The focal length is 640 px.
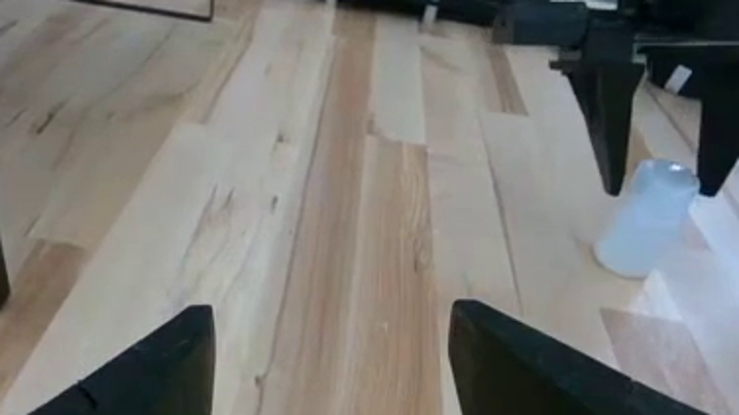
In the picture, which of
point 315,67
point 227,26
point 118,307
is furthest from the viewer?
point 227,26

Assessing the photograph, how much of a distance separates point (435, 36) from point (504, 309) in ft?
1.321

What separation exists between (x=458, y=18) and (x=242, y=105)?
0.344 metres

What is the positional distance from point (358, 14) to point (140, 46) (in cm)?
25.3

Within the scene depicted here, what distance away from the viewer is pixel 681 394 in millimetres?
318

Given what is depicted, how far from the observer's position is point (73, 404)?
0.212 feet

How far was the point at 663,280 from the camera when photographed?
1.291ft

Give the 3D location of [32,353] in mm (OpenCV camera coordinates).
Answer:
(-143, 62, 251)

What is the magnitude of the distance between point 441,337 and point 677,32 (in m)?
0.184

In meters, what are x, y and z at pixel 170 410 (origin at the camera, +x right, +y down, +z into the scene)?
(-0.024, 0.024, 0.073)

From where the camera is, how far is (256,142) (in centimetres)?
43.0

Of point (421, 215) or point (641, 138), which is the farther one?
point (641, 138)

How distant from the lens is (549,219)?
421 millimetres

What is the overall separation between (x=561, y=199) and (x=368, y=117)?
15.0 centimetres

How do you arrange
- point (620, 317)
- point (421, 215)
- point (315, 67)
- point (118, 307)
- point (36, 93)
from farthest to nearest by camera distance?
point (315, 67)
point (36, 93)
point (421, 215)
point (620, 317)
point (118, 307)

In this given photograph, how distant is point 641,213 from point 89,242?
11.61 inches

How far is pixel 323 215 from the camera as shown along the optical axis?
14.79 inches

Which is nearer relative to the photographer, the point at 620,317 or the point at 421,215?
the point at 620,317

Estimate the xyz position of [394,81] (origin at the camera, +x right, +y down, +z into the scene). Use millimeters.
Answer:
(19, -108, 558)

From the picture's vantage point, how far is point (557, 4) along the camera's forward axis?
1.053ft

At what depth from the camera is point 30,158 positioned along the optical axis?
0.362 m

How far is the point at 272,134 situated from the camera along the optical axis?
442 millimetres

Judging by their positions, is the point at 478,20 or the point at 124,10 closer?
the point at 124,10
